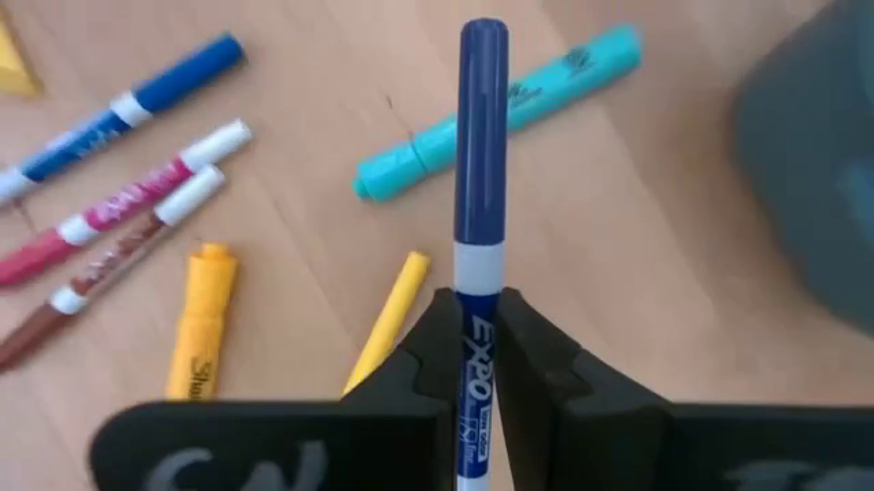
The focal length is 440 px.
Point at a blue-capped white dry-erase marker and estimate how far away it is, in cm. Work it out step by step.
Position in the image: (481, 177)
Endpoints: (453, 254), (502, 255)
Size in the image = √((502 - 453)² + (255 - 254)²) = 49 px
Real size ≈ 1.1 cm
Distance from the camera = focal length · real size / size in the image = 440 · 1.1 / 49 = 9.9 cm
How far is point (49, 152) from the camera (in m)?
0.183
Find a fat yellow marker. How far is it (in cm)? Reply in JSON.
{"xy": [210, 265], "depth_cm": 17.7}
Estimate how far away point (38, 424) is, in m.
0.197
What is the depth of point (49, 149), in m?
0.183
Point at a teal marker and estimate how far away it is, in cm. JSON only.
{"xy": [602, 60], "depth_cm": 16.5}
